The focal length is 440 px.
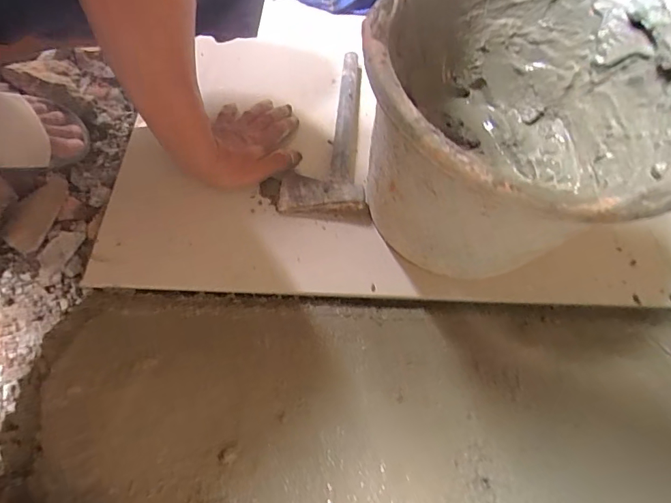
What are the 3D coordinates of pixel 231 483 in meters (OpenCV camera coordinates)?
(-0.081, 0.178, 0.340)

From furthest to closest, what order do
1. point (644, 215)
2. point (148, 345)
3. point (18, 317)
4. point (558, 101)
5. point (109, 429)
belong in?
point (558, 101), point (18, 317), point (148, 345), point (109, 429), point (644, 215)

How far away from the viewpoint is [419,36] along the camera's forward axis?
443mm

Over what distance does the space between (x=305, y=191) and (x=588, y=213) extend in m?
0.283

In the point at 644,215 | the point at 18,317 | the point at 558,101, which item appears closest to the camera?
the point at 644,215

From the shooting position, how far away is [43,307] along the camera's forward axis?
17.52 inches

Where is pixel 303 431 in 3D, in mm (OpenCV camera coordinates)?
(-28, 148, 369)

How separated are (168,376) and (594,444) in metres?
0.365

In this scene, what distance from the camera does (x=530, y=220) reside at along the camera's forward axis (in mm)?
303

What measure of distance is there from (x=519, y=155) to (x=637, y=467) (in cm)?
29.7

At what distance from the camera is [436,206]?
361 mm

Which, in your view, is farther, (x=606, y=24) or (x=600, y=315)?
(x=600, y=315)

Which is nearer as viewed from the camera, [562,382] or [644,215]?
[644,215]

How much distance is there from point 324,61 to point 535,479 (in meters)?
0.567

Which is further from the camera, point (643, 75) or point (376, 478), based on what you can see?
point (643, 75)

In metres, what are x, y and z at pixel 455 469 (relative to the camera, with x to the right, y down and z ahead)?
(0.095, 0.175, 0.367)

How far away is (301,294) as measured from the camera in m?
0.440

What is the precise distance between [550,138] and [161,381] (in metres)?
0.453

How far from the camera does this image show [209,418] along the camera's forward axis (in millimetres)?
364

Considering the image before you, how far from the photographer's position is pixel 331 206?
0.479 meters

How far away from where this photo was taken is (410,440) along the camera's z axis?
14.77 inches

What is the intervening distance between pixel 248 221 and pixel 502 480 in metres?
0.328

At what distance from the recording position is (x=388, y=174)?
0.393 m
